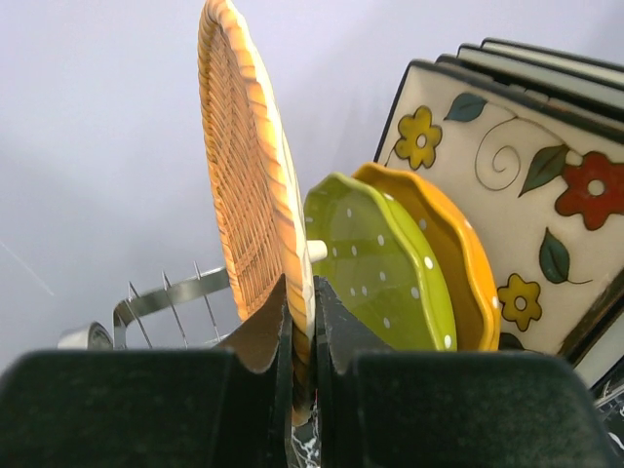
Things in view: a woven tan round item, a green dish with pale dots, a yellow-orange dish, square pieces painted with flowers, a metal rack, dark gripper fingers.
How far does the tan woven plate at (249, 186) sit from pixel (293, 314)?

10 cm

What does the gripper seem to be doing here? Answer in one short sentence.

It seems to be holding a woven round plate while placing it in or taking it out of a dish rack.

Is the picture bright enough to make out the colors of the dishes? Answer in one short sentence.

Yes, the scene is bright enough that the colors of the dishes show clearly.

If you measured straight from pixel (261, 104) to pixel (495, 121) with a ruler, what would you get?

20 cm

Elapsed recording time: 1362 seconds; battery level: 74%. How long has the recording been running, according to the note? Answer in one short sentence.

The recording has been running for 1362 seconds.

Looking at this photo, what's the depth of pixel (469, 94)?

25 cm

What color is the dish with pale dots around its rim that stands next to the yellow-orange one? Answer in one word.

Green

